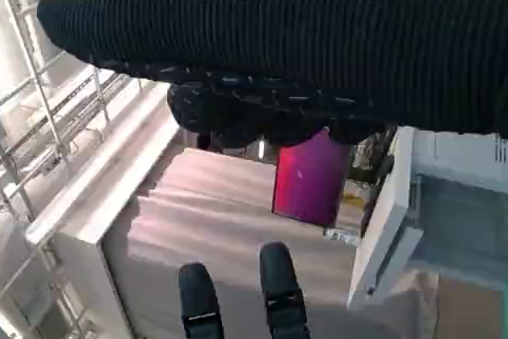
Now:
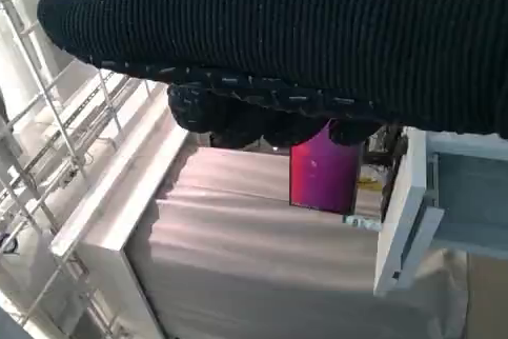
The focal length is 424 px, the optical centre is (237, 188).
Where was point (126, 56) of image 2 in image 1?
on the gripper
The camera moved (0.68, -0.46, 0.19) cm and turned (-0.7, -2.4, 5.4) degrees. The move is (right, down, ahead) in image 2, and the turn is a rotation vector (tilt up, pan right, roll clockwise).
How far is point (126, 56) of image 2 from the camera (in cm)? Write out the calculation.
Match in image 1: it moves with the camera, so can't triangulate
Depth by eye ≈ 7.8 cm
